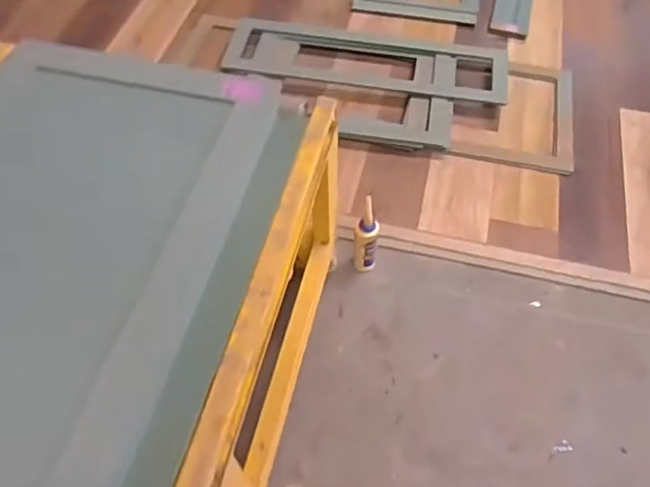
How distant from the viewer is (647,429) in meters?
1.335

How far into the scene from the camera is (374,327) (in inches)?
56.75

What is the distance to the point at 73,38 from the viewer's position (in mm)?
2132

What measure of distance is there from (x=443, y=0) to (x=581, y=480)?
1753mm

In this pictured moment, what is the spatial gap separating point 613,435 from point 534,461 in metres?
0.216

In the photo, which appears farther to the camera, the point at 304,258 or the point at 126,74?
the point at 304,258

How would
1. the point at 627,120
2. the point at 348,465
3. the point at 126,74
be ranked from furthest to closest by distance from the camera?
1. the point at 627,120
2. the point at 348,465
3. the point at 126,74

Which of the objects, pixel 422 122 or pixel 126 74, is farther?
pixel 422 122

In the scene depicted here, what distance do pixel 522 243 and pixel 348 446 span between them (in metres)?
0.749

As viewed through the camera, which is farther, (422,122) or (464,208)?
(422,122)

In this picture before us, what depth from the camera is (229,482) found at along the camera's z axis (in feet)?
3.388

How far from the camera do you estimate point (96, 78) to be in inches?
41.70

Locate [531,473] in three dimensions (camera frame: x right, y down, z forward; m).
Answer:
(0.474, 0.529, 1.270)

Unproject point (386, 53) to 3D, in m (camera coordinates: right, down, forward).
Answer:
(0.223, -0.686, 2.012)

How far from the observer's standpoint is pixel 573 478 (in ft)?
4.135

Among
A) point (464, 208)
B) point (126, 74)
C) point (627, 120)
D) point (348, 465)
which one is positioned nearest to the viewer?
point (126, 74)

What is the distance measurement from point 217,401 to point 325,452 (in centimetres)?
60.5

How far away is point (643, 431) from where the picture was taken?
1.331 meters

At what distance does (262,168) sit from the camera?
1.009 metres

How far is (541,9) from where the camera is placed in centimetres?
213.4

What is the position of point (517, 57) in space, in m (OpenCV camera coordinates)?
(0.708, -0.686, 2.020)

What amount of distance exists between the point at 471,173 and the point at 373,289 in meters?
0.505

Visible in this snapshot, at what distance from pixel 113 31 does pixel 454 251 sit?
152.4cm
